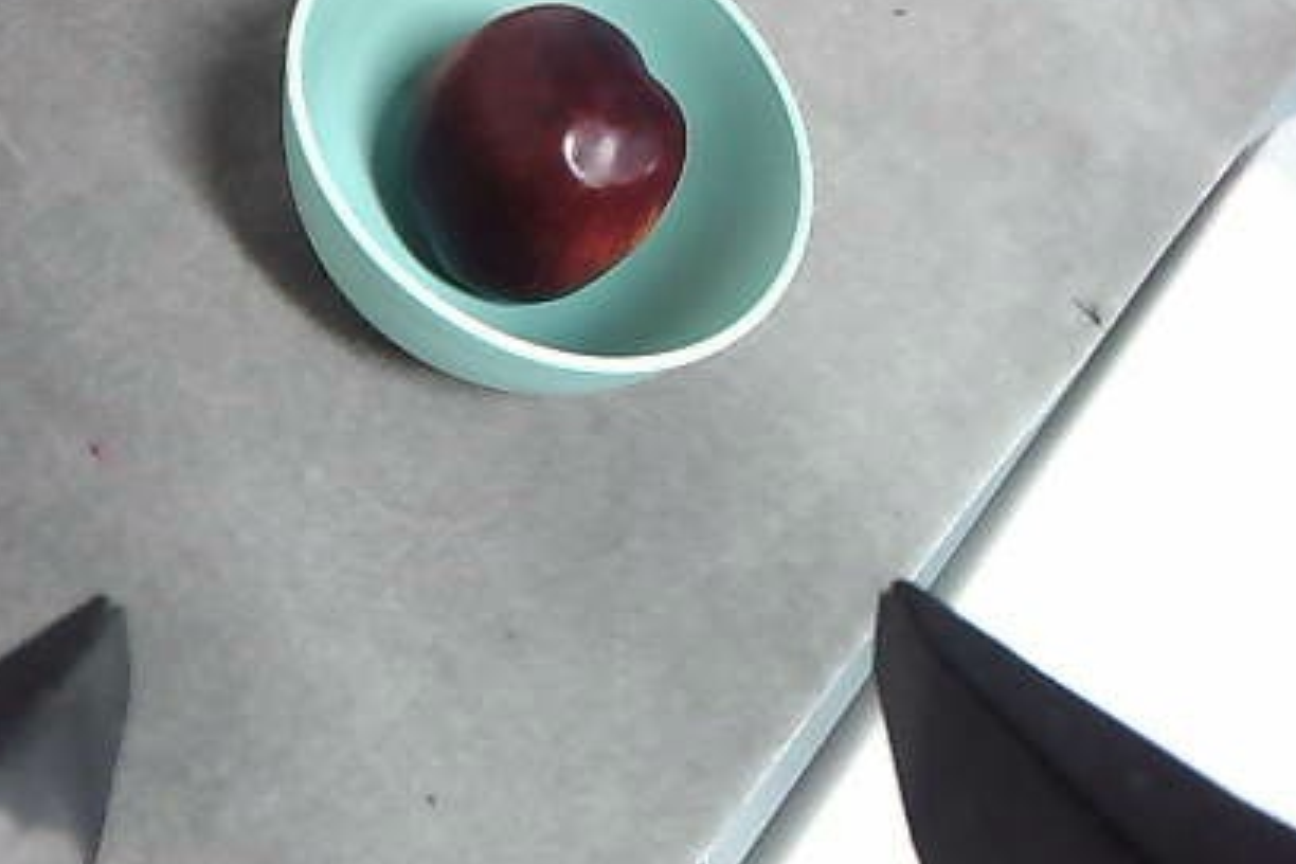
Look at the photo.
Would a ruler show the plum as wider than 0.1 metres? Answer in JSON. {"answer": false}
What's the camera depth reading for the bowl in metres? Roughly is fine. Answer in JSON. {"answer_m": 0.35}
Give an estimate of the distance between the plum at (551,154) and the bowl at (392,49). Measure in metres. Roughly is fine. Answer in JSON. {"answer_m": 0.06}
